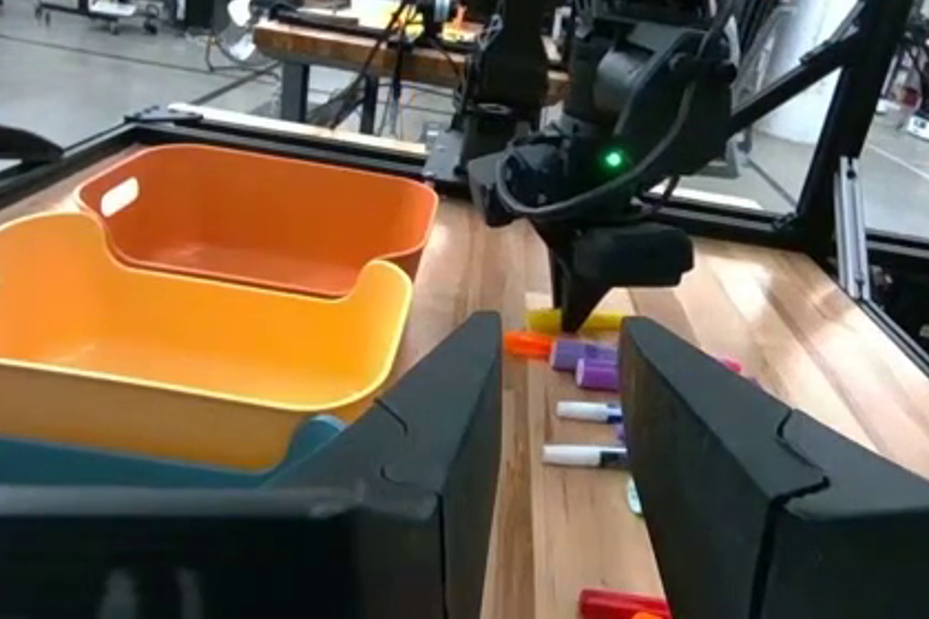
- the marker at column 560, row 454 distance to camera: 404 mm
- Up/down to aim the jaws at the marker at column 560, row 454 (camera frame): Down
